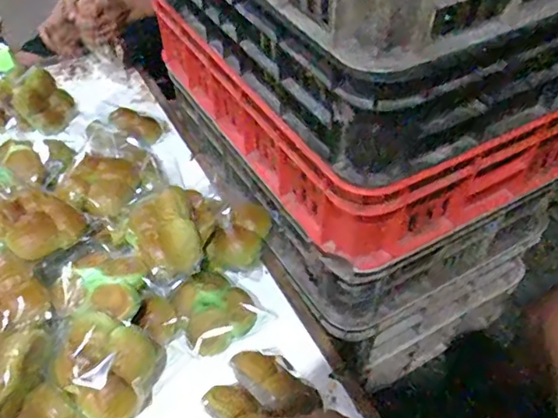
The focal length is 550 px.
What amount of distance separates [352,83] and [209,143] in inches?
19.42

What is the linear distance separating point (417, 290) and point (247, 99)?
0.365 meters

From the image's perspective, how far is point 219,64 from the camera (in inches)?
28.55

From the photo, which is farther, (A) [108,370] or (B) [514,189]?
(B) [514,189]

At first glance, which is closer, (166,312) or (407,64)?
(407,64)

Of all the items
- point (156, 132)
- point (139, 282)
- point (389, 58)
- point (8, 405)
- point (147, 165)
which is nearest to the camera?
point (389, 58)

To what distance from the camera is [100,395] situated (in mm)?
606

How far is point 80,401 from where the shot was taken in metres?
0.604

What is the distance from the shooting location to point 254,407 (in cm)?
56.7

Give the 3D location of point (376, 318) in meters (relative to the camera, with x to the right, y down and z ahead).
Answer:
(0.140, 0.159, 0.806)

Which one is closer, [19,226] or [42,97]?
[19,226]

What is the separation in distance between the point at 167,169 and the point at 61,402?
44.6 centimetres

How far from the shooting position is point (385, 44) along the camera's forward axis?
457 mm

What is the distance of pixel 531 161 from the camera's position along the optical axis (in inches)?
27.20

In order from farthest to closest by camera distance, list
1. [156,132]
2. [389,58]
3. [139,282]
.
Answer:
[156,132] > [139,282] > [389,58]

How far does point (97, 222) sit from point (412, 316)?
1.563 feet

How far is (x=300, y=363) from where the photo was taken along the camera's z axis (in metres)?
0.690

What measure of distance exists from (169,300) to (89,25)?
0.581 meters

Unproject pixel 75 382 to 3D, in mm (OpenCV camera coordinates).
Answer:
(-227, 194, 603)

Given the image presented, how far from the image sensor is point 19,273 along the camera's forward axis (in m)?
0.666

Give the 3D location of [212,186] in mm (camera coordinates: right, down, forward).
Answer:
(-112, -37, 915)

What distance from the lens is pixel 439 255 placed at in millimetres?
775

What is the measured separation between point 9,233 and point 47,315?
12.6 centimetres
